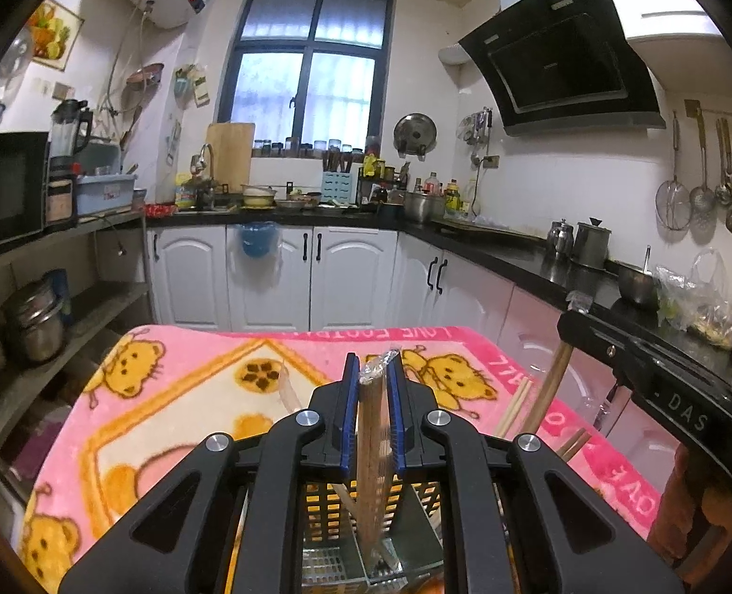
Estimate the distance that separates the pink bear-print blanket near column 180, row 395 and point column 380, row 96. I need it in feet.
approx. 6.8 ft
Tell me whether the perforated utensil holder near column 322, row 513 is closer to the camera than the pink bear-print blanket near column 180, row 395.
yes
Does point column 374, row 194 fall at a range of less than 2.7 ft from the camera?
no
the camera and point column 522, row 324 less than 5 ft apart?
yes
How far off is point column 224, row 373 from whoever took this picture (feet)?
approx. 1.4 ft
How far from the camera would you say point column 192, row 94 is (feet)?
approx. 4.3 ft
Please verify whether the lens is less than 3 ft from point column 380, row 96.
no
